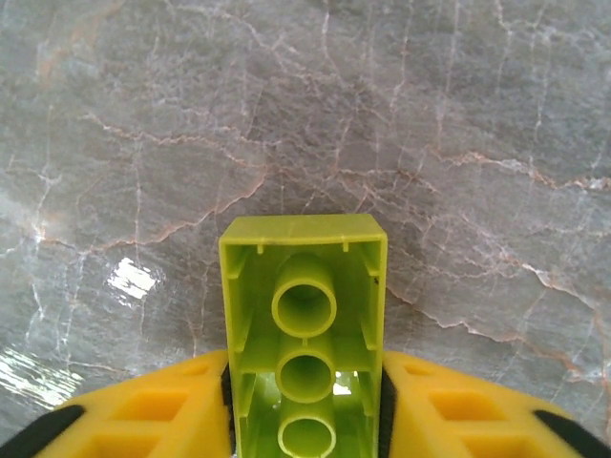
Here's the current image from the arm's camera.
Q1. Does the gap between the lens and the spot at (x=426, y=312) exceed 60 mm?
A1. yes

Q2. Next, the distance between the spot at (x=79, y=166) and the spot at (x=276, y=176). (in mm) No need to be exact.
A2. distance from the spot at (x=79, y=166) to the spot at (x=276, y=176) is roughly 48 mm

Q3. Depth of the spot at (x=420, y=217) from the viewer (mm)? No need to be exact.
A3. The spot at (x=420, y=217) lies at roughly 92 mm from the camera.

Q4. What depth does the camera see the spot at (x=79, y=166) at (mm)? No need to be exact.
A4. The distance from the camera to the spot at (x=79, y=166) is 91 mm.

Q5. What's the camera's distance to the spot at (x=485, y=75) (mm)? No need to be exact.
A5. From where the picture was taken, the spot at (x=485, y=75) is about 84 mm away.

